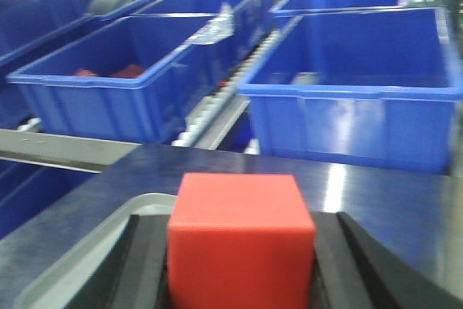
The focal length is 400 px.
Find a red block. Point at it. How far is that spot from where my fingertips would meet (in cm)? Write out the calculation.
Where the fingertips would meet: at (237, 231), depth ≈ 12.0 cm
Red block: at (239, 258), depth ≈ 8.7 cm
Ahead = object depth - fingertip depth = 8.7 - 12.0 = -3.3 cm
Right of the fingertips ≈ 0.0 cm
Down from the fingertips ≈ -0.3 cm
Distance = √(ahead² + right² + down²) = √((-3.3)² + 0.0² + (-0.3)²) = 3.3 cm
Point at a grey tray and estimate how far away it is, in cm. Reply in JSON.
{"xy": [76, 274], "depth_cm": 48.0}
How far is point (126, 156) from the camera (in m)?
0.776
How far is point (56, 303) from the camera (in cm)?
44.2
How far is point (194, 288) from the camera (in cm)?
8.3
